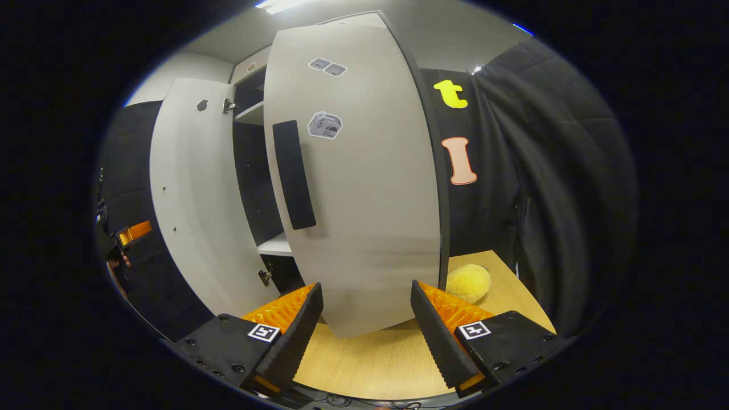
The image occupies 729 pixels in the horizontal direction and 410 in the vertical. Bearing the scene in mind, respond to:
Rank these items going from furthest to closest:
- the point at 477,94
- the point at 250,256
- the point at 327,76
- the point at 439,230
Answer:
the point at 477,94 → the point at 250,256 → the point at 439,230 → the point at 327,76

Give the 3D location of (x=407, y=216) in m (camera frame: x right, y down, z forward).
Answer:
(0.068, 0.014, 0.287)

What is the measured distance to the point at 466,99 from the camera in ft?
2.622

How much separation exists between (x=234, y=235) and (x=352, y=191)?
1.178 ft

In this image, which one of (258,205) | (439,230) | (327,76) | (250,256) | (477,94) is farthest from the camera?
(477,94)

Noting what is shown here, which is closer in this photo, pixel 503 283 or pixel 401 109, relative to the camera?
pixel 401 109

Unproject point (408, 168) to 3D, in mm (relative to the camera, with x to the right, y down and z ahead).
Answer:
(67, -72, 270)

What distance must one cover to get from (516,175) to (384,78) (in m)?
0.905

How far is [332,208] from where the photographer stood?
10.20 inches

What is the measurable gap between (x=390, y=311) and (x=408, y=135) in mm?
385

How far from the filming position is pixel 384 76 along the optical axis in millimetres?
226

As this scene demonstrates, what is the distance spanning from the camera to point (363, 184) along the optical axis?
26.1 cm

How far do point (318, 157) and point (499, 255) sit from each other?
1.108m

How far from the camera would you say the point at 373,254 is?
288 millimetres

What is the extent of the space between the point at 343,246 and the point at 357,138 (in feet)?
0.605

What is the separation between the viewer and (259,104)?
35.8cm

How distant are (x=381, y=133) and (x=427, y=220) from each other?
0.177 metres

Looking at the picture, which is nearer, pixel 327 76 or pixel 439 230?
pixel 327 76

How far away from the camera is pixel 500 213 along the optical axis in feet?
2.648

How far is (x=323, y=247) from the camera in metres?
0.268

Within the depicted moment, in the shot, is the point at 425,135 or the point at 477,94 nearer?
the point at 425,135

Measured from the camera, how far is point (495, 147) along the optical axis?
0.771 meters

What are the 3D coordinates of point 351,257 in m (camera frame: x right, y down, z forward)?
(-0.023, 0.088, 0.281)
